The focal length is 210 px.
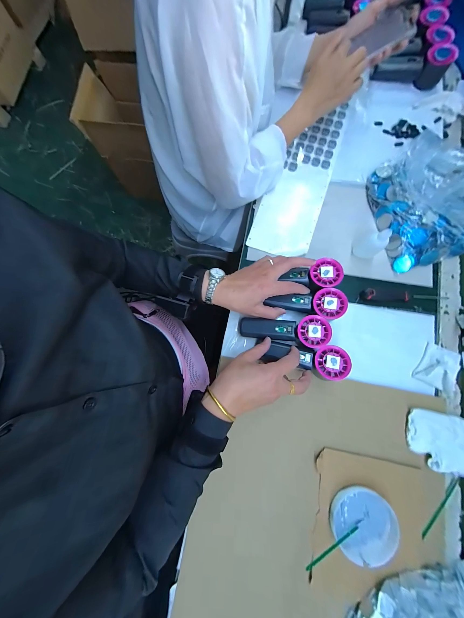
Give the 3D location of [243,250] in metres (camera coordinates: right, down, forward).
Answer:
(0.026, -0.126, 0.453)

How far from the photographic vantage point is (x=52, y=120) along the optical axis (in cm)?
143.5

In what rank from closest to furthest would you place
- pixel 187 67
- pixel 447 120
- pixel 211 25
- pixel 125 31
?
pixel 211 25, pixel 187 67, pixel 447 120, pixel 125 31

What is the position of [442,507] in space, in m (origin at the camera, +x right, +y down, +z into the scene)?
(0.352, 0.333, 0.352)

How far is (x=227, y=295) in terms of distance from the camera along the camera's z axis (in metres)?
0.364

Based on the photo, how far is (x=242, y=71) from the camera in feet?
0.924

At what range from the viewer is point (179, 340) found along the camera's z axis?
0.442 meters

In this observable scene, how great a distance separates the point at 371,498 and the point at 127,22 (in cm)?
192.5

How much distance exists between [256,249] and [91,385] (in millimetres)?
371

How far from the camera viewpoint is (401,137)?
49.3 centimetres

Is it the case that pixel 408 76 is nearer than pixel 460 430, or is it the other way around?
pixel 460 430

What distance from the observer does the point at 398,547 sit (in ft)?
1.095

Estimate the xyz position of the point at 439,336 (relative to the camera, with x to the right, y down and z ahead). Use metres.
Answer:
(0.400, 0.053, 0.405)

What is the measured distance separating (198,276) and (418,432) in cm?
46.5

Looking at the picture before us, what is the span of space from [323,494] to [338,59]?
2.460 ft

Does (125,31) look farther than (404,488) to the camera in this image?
Yes

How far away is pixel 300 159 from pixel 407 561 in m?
0.774

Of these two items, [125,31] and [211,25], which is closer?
[211,25]

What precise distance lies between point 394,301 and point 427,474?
30.2 centimetres

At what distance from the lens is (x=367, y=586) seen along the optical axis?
332mm

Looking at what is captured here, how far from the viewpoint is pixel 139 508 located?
25.1cm

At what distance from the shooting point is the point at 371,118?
0.508 meters

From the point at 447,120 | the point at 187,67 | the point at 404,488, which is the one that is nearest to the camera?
the point at 187,67
